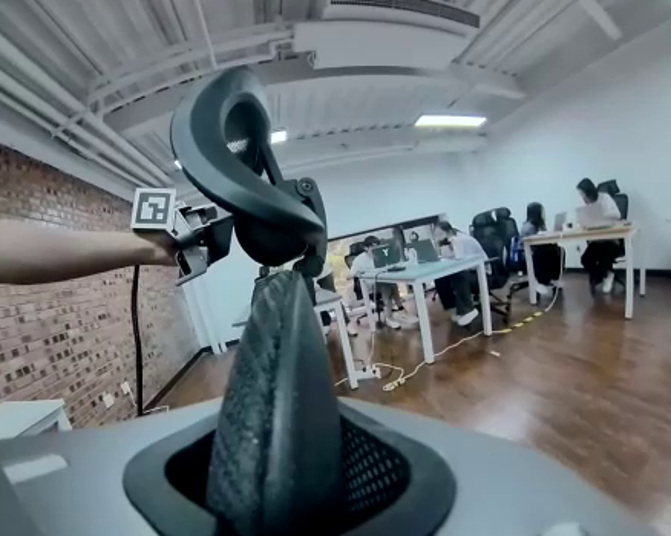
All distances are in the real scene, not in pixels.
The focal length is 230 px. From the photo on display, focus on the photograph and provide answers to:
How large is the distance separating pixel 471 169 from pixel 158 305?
242.55 inches

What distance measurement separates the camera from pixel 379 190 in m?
4.32

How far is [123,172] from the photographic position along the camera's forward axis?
1.81m

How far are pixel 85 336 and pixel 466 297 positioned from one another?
137.28 inches

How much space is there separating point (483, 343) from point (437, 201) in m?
3.46

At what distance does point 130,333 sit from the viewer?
1.72 meters

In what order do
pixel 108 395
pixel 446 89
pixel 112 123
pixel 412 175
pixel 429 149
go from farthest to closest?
pixel 412 175, pixel 429 149, pixel 446 89, pixel 112 123, pixel 108 395

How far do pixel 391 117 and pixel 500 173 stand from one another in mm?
2184

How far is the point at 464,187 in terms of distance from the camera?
4.70 m

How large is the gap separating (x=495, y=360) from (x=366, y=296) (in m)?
1.62

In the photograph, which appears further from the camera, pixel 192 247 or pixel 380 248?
pixel 380 248

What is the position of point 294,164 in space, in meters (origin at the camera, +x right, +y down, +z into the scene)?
(-0.567, -1.547, 3.264)

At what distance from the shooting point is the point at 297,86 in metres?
1.94

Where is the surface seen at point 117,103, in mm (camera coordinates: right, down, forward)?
(-1641, -1361, 1119)

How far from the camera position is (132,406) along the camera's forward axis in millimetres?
1382

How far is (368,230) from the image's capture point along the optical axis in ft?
13.88

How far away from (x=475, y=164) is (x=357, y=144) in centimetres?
279.0

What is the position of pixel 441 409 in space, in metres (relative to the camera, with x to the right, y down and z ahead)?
(0.685, 0.856, 1.263)

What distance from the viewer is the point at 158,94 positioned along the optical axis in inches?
60.25

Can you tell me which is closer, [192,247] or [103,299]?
[192,247]

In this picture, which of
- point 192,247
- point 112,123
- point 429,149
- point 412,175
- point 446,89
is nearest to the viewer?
point 192,247

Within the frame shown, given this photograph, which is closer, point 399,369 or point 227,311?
point 399,369

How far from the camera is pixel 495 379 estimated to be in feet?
4.60
